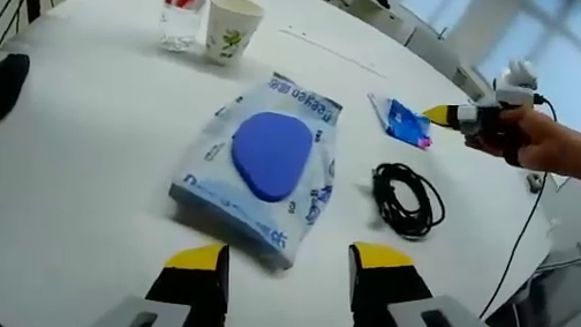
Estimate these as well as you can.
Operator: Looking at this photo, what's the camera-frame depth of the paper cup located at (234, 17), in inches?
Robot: 9.9 inches
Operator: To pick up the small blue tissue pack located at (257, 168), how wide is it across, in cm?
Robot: 13.1 centimetres
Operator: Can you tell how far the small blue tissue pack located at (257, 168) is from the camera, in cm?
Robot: 20.5 centimetres
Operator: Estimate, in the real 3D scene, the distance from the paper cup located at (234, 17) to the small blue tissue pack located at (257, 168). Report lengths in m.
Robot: 0.173 metres
